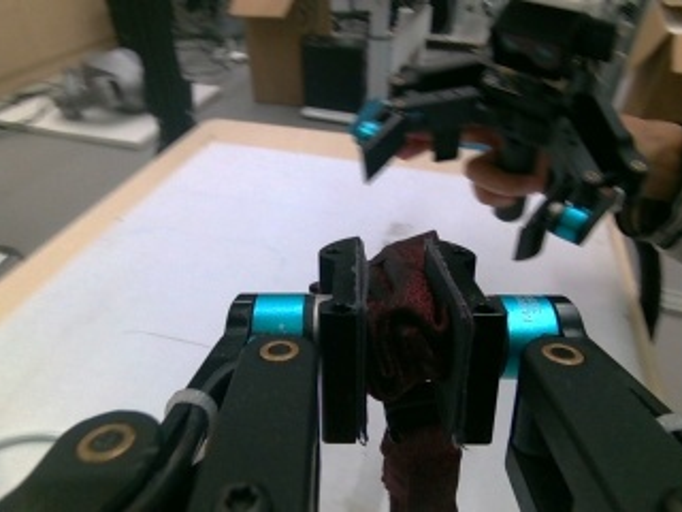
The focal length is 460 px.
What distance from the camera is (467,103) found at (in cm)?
25.7

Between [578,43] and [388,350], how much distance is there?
0.685 feet

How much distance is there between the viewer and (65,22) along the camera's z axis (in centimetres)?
279.3

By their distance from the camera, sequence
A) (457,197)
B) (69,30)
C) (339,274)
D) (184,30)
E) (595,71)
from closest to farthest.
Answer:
1. (339,274)
2. (595,71)
3. (457,197)
4. (69,30)
5. (184,30)

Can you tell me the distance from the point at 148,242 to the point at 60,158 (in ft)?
6.17

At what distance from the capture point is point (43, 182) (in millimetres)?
1852

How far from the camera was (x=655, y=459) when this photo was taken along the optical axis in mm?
51

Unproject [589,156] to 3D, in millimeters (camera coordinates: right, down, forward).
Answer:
(121, -48, 222)

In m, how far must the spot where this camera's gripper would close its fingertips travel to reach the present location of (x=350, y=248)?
0.01

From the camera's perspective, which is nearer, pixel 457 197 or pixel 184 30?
pixel 457 197

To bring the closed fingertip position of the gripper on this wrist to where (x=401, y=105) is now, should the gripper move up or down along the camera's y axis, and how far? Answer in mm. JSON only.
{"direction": "up", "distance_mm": 92}

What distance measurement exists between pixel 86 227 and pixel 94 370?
22.9 cm

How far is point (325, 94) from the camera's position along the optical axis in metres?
2.27

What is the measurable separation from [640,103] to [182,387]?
209.1 cm

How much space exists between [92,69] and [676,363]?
2.55m

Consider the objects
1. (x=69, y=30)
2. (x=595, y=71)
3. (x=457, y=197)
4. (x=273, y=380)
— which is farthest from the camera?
(x=69, y=30)

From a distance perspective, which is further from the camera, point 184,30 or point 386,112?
point 184,30

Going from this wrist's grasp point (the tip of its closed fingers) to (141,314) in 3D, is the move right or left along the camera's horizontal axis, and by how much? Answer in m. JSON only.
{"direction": "left", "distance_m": 0.181}

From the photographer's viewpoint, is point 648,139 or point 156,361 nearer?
point 648,139

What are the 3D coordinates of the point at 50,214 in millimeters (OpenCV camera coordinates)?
(-1053, -150, 1681)

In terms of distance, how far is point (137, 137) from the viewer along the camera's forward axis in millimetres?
2072

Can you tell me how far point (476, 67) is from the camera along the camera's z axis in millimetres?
266

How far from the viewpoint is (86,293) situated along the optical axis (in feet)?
1.36

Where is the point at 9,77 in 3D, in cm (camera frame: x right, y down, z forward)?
(-181.9, -97.7, 254.6)

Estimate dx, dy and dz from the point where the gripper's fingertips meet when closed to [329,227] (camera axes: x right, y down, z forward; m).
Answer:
(-0.023, -0.038, 0.375)

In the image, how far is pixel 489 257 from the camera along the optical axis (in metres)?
0.45

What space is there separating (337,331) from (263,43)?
96.53 inches
